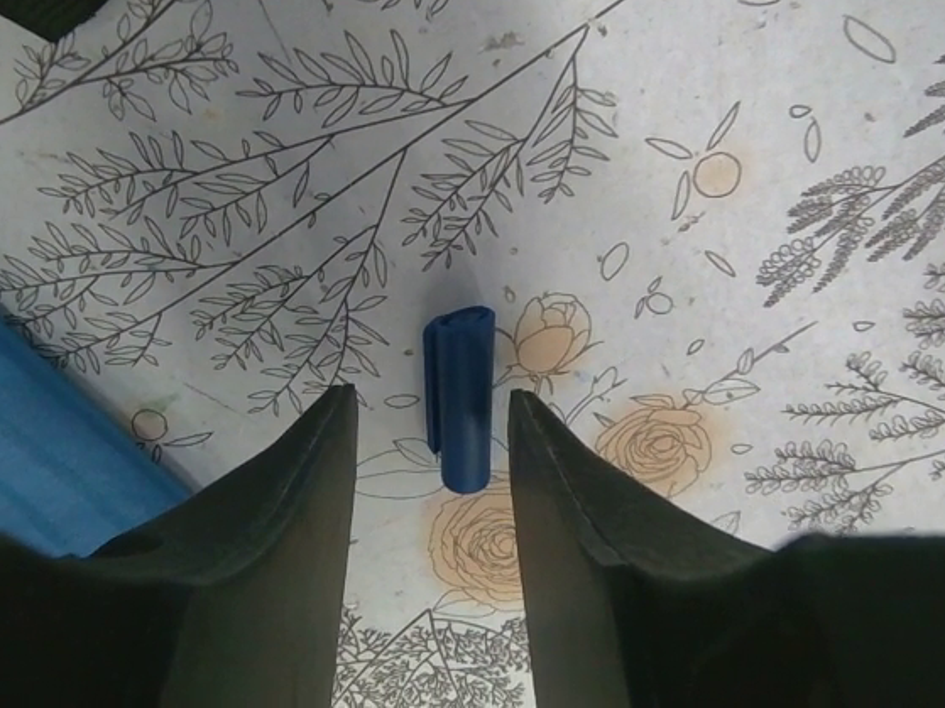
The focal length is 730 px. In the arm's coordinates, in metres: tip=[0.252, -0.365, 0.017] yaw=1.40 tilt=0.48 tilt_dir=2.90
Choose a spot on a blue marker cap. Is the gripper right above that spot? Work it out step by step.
Blue marker cap: pixel (460, 332)
Where the gripper would land: (436, 396)
Gap right in the image ≈ 0.005 m
Gap up in the image ≈ 0.015 m
Image right, in the arm's axes = (cos(yaw), sin(yaw)) = (cos(1.40), sin(1.40)) = (0.170, 0.985)
Image up, in the arm's axes = (-sin(yaw), cos(yaw)) = (-0.985, 0.170)
Move = gap right × image right + gap up × image up = 0.005 × (0.170, 0.985) + 0.015 × (-0.985, 0.170) = (-0.014, 0.007) m
Target = tip + move = (0.252, -0.365) + (-0.014, 0.007) = (0.238, -0.358) m
Distance to move = √((-0.014)² + 0.007²) = 0.016 m
Lined up (within 0.02 m)? 0.016 < 0.02, so yes
